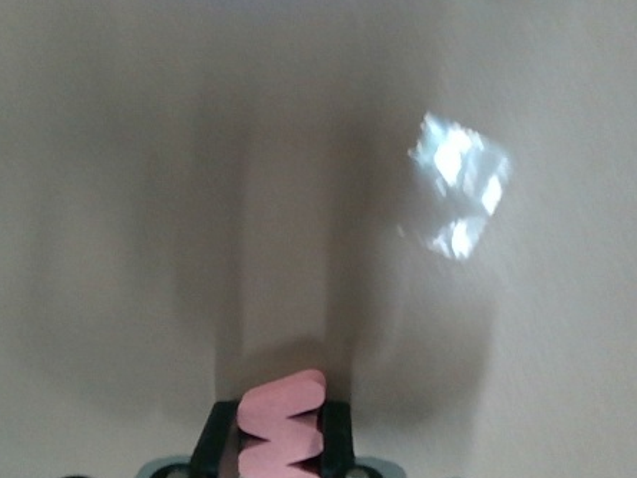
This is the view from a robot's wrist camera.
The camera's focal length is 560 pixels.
Prompt: I'd like the distance from the camera to the surface at column 73, row 161. [cm] Tell me briefly.
Response: 14.8 centimetres or so.

Prompt: I want to know how far the surface at column 593, row 472 is from the surface at column 273, row 475. [cm] Answer in a sentence.
Response: They're about 9.1 centimetres apart.

Prompt: Tell me the distance from the viewpoint to the surface at column 131, row 96. [cm] Tell me briefly.
Response: 14.4 centimetres, roughly.

Prompt: For this image, determine the depth of the surface at column 593, row 472. [cm] Answer in a sentence.
Response: It's roughly 15.7 centimetres from the lens.

Prompt: I want to know how far the surface at column 187, row 444 is from the surface at column 78, row 102. [cm] Tell me briefly.
Response: Straight line: 10.0 centimetres.

Prompt: Report the point-to-point distance between the surface at column 131, row 96 and the surface at column 73, row 161. [cm] Tell me briefly.
Response: Around 2.4 centimetres, point to point.

